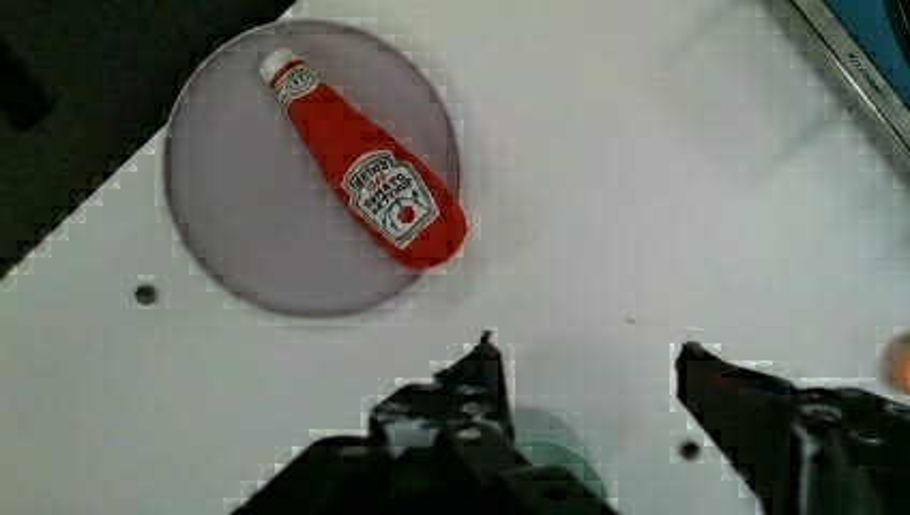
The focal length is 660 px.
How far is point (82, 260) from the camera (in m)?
0.517
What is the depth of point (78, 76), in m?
1.201
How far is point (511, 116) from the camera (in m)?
0.542
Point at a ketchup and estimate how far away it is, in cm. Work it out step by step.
Location: (400, 200)
Endpoints: (262, 64), (451, 254)
Size in pixels = √((451 - 262)² + (254 - 64)²) = 268 px
Physical size ≈ 21.2 cm
Depth = focal length · physical size / size in pixels = 660 · 21.2 / 268 = 52.2 cm
